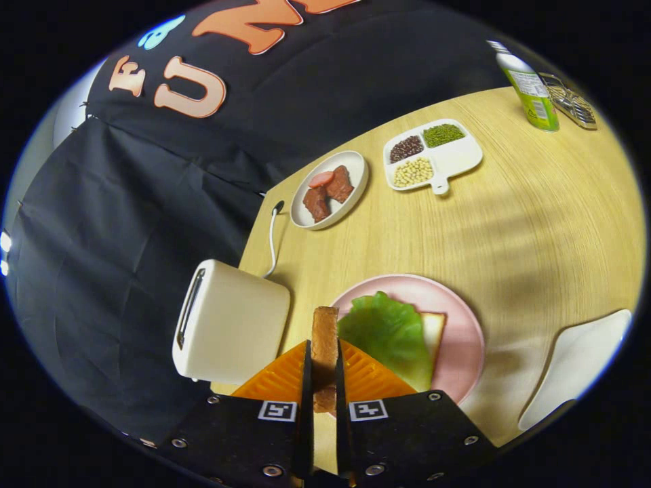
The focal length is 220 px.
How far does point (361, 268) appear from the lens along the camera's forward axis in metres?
0.305

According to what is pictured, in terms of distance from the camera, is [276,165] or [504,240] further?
[276,165]

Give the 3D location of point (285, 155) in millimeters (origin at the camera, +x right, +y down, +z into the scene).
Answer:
(-159, -413, 828)

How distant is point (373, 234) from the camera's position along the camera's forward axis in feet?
1.044

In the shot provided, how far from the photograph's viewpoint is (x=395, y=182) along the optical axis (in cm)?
31.7

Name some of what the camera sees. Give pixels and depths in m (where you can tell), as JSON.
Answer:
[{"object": "cream toaster", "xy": [230, 322], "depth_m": 0.275}, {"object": "green bottle", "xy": [531, 91]}, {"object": "leafy greens", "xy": [389, 332], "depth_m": 0.194}, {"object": "white plate", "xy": [357, 177]}, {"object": "white tray", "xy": [576, 366]}, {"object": "white bread slice", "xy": [435, 329], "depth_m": 0.168}]

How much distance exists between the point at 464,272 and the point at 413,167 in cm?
19.7

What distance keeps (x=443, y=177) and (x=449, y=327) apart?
20.7 centimetres

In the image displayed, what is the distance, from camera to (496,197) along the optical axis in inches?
7.83

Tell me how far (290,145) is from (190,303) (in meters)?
0.709

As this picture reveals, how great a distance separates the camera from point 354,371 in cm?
9.8

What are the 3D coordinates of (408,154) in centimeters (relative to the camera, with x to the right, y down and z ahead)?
(13.7, -17.1, 32.4)

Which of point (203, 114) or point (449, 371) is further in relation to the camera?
point (203, 114)

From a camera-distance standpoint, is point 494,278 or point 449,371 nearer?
point 449,371

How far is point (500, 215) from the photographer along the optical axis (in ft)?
0.616

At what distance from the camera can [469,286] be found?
186 millimetres

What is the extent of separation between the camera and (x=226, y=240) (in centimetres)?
100.8

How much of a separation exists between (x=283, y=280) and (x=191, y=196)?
30.52 inches
